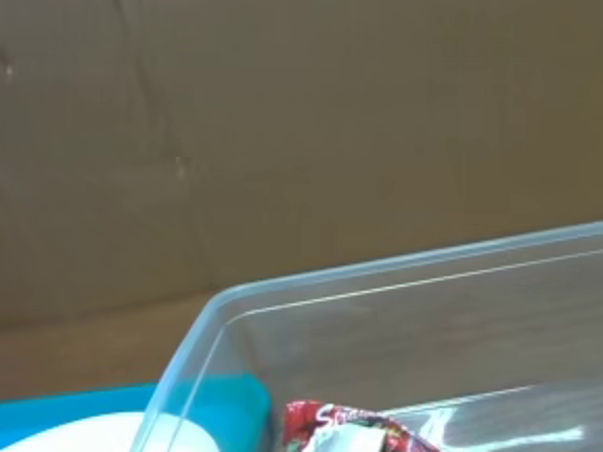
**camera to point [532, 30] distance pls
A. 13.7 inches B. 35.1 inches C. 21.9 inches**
C

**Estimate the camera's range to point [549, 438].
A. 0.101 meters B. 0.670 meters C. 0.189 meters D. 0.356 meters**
D

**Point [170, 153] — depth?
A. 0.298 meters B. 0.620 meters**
B

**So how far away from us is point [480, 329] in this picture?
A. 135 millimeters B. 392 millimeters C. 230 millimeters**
B

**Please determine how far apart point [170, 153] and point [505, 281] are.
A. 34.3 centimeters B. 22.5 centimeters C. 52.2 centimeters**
A

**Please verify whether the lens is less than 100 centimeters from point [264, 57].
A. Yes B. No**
A

